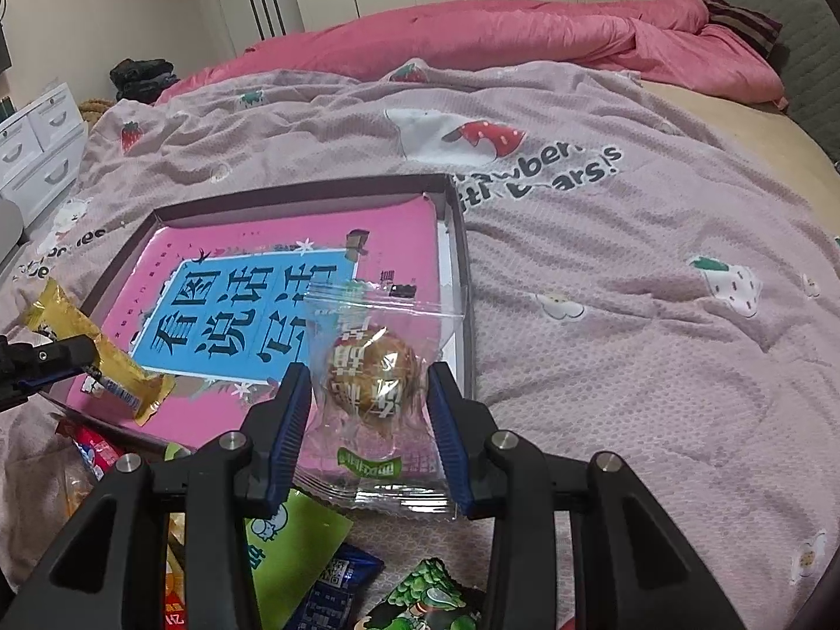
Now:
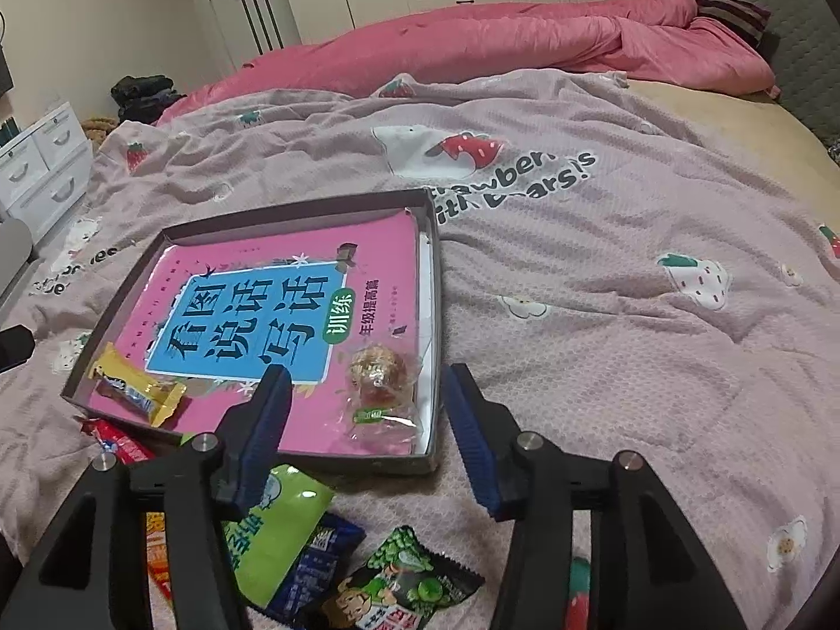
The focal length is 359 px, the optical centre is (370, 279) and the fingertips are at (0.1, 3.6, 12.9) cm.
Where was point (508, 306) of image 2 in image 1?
[541, 305]
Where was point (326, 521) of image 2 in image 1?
[342, 552]
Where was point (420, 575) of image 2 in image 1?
[452, 614]
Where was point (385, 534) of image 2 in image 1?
[407, 566]
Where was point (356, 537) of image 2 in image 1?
[373, 569]
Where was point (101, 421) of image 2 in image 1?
[78, 421]
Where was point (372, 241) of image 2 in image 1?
[386, 228]
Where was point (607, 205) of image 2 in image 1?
[636, 202]
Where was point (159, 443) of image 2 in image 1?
[142, 449]
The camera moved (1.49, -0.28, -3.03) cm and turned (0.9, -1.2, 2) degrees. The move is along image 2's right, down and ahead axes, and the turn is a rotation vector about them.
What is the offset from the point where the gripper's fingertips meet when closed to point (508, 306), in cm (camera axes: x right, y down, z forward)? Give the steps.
In image 1: (541, 305)
Lens distortion: too large to triangulate
Depth by eye ≈ 22.0 cm
Right of the camera ≈ 8.9 cm
Down from the camera ≈ 1.7 cm
From the fingertips = (right, down, depth) - fingertips = (8.9, 1.7, 22.0) - (0.1, 3.6, 12.9) = (8.8, -1.9, 9.1) cm
Between the fingers? no
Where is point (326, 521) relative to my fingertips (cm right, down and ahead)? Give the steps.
In image 1: (342, 552)
Lens distortion: too large to triangulate
Depth by eye ≈ 14.5 cm
Right of the camera ≈ -2.1 cm
Down from the camera ≈ 11.8 cm
From the fingertips = (right, down, depth) - fingertips = (-2.1, 11.8, 14.5) - (0.1, 3.6, 12.9) = (-2.2, 8.2, 1.6) cm
Between the fingers? no
